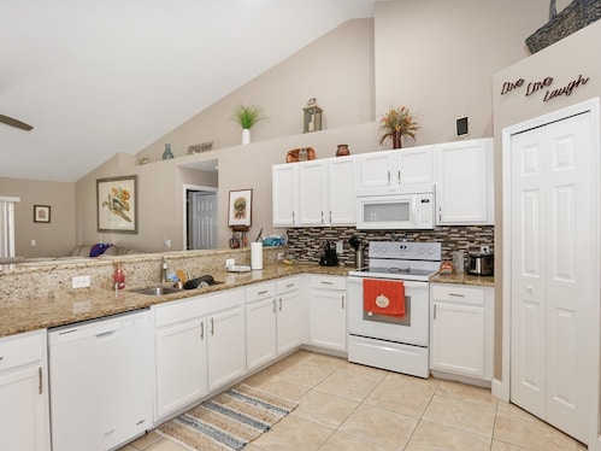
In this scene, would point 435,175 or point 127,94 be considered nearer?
point 435,175

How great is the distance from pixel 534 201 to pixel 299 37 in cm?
365

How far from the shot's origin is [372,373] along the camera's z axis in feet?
10.8

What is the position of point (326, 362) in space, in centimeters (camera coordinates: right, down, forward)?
(26, 142, 353)

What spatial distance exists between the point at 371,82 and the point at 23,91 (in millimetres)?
4541

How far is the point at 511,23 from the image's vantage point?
141 inches

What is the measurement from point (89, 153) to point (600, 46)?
7.41 meters

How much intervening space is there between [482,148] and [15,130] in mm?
6552

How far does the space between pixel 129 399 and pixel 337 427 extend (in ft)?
4.58

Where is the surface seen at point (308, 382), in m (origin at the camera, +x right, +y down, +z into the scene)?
(0.07, 1.42, 3.06)

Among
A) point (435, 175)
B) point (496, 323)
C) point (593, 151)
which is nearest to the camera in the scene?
point (593, 151)

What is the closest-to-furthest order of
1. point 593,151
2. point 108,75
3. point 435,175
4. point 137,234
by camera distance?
point 593,151, point 435,175, point 108,75, point 137,234

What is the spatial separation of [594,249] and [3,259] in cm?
749

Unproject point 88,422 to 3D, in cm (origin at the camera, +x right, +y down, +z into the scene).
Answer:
(-118, 110, 181)

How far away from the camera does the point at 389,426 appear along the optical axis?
2398 mm

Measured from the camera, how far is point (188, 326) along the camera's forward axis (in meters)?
2.42

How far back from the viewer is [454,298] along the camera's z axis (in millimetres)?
3049

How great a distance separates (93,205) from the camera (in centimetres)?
732

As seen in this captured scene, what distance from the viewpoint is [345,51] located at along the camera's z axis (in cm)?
461

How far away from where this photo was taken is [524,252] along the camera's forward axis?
2.61m

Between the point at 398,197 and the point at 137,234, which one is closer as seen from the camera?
the point at 398,197

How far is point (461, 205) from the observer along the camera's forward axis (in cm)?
326

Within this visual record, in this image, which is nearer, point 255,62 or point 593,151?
point 593,151
